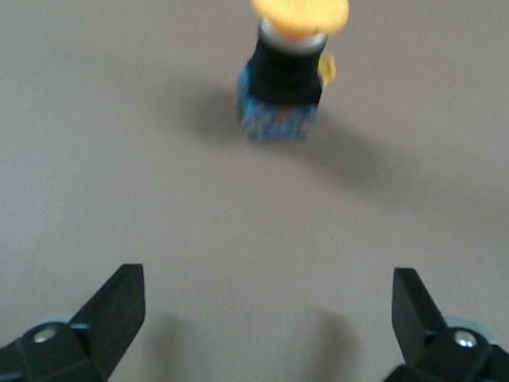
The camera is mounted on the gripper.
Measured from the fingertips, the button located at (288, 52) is 95 mm away.
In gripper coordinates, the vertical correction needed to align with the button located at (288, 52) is 94 mm up.
